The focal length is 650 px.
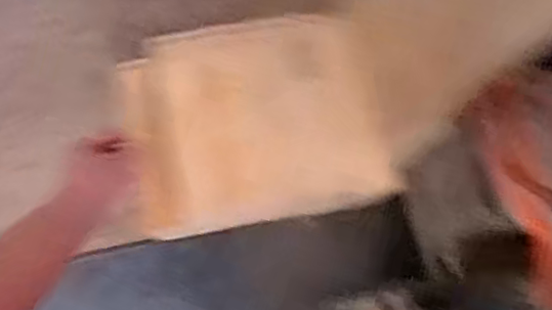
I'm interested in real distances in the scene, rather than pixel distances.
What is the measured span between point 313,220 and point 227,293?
0.226m

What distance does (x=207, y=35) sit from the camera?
640 mm

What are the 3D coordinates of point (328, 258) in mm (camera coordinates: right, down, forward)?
(106, 210, 1332)

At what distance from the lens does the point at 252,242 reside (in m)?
1.319

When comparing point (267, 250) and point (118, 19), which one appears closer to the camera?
point (118, 19)

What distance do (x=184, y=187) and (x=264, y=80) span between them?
0.441 ft

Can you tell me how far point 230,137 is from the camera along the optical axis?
65.0 cm

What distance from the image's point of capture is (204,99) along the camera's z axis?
2.102ft

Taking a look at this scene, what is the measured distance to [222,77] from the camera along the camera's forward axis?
0.643 m

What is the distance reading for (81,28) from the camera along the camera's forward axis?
79.0cm

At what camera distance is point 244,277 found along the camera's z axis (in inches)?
51.71

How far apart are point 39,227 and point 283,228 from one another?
846 mm

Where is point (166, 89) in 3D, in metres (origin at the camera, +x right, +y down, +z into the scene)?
(-0.108, -0.064, 0.630)

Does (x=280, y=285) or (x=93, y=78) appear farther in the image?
(x=280, y=285)

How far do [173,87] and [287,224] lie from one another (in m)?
0.732

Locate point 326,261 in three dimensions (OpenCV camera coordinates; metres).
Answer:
(0.101, 0.216, 1.332)

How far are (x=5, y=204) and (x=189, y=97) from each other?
10.89 inches

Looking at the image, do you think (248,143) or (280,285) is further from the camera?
(280,285)

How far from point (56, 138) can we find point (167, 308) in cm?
60.1

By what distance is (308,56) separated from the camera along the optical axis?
0.652m

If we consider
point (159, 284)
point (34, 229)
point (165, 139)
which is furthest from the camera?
point (159, 284)

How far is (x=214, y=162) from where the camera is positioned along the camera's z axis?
649 mm

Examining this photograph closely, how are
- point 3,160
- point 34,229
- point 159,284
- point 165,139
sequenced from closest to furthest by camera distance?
point 34,229
point 165,139
point 3,160
point 159,284
